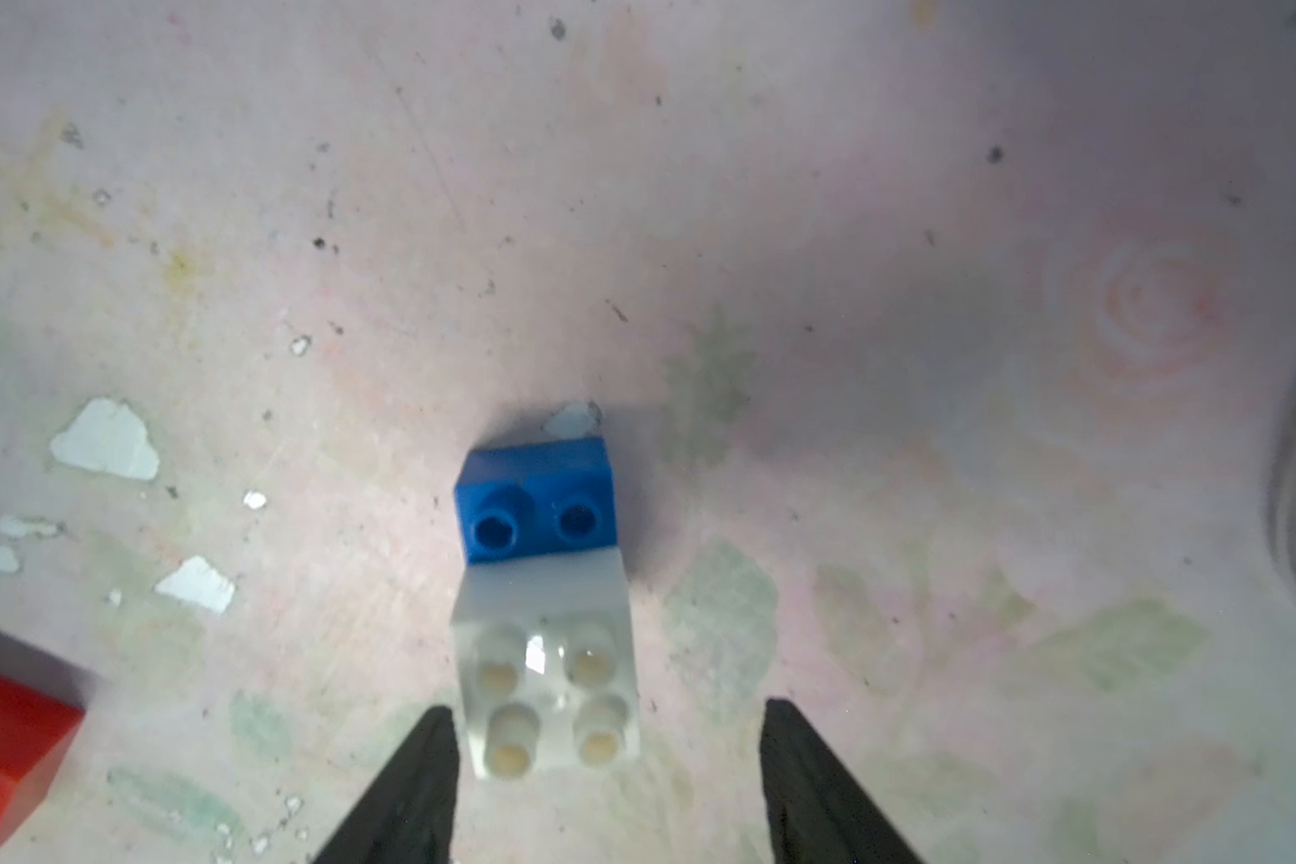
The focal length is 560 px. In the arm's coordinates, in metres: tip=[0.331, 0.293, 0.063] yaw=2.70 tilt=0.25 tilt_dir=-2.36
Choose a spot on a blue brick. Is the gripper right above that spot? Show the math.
Blue brick: pixel (537, 508)
Spot straight below the gripper: (593, 696)
Gap right in the picture ~ -0.010 m
Gap up in the picture ~ 0.026 m
Picture right, in the arm's axes = (cos(yaw), sin(yaw)) = (cos(2.70), sin(2.70)) = (-0.904, 0.427)
Picture up, in the arm's axes = (-sin(yaw), cos(yaw)) = (-0.427, -0.904)
Move = gap right * picture right + gap up * picture up = -0.010 * (-0.904, 0.427) + 0.026 * (-0.427, -0.904) = (-0.002, -0.028) m
Goal = tip + move = (0.331, 0.293) + (-0.002, -0.028) = (0.329, 0.265) m
Distance to move = sqrt((-0.002)**2 + (-0.028)**2) = 0.028 m
Lined up (within 0.02 m)? 0.028 >= 0.02, so no
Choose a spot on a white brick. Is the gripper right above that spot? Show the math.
White brick: pixel (549, 685)
Spot straight below the gripper: (593, 696)
Gap right in the picture ~ -0.007 m
Gap up in the picture ~ 0.001 m
Picture right, in the arm's axes = (cos(yaw), sin(yaw)) = (cos(2.70), sin(2.70)) = (-0.904, 0.427)
Picture up, in the arm's axes = (-sin(yaw), cos(yaw)) = (-0.427, -0.904)
Move = gap right * picture right + gap up * picture up = -0.007 * (-0.904, 0.427) + 0.001 * (-0.427, -0.904) = (0.006, -0.004) m
Goal = tip + move = (0.331, 0.293) + (0.006, -0.004) = (0.337, 0.289) m
Distance to move = sqrt(0.006**2 + (-0.004)**2) = 0.007 m
Lined up (within 0.02 m)? 0.007 < 0.02, so yes
